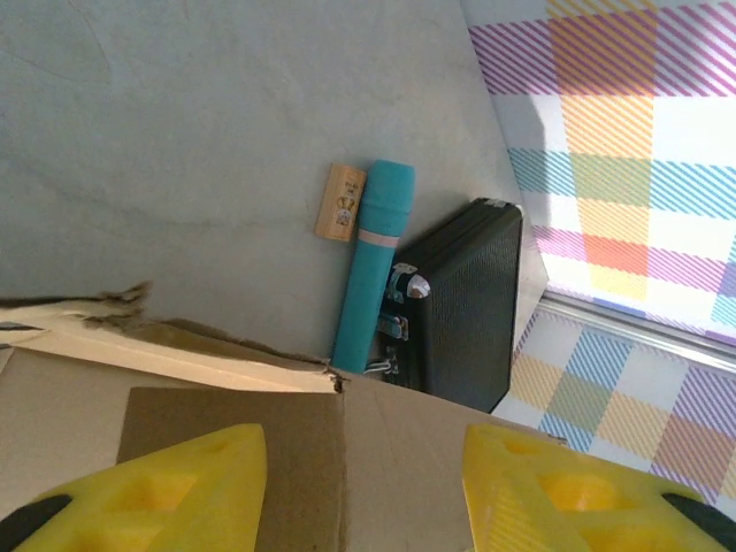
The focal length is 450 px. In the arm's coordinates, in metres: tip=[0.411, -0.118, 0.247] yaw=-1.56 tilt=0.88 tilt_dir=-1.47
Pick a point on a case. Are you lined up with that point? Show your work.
Case: at (460, 299)
Where the gripper would land, going straight down: (22, 243)
Error right in the picture: about 0.325 m
Error up in the picture: about -0.126 m
Picture right, in the arm's axes = (cos(yaw), sin(yaw)) = (cos(-1.56), sin(-1.56)) = (0.011, -1.000)
Picture up, in the arm's axes = (-sin(yaw), cos(yaw)) = (1.000, 0.011)
Move = error right * picture right + error up * picture up = 0.325 * (0.011, -1.000) + (-0.126) * (1.000, 0.011) = (-0.122, -0.326) m
New position = tip + move = (0.411, -0.118) + (-0.122, -0.326) = (0.289, -0.444) m
Length of the move = sqrt((-0.122)^2 + (-0.326)^2) = 0.348 m
Lined up (within 0.02 m)? 0.348 >= 0.02, so no
